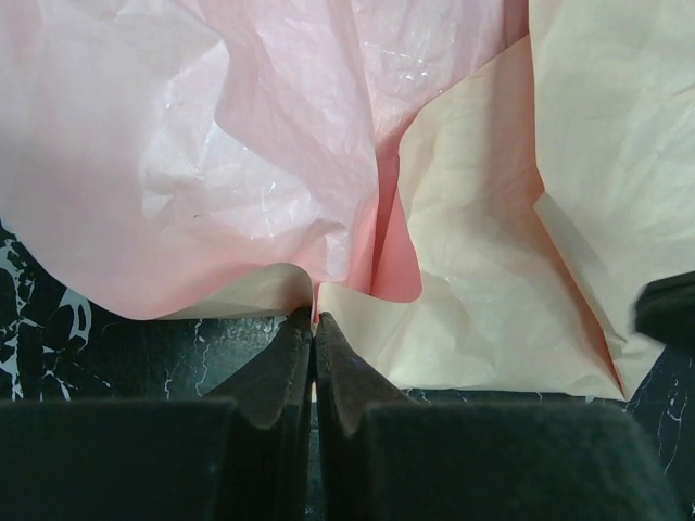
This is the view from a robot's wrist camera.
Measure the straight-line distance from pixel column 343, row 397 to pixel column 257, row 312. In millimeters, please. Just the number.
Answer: 88
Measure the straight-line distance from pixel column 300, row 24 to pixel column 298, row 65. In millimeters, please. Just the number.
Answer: 17
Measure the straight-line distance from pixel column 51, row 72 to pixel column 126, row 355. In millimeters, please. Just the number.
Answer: 120
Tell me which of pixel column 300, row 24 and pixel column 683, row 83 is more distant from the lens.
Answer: pixel column 683, row 83
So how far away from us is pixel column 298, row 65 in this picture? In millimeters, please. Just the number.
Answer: 199
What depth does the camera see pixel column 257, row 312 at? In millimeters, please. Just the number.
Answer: 160
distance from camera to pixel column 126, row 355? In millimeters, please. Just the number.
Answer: 204
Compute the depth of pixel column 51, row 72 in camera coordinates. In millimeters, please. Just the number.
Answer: 171
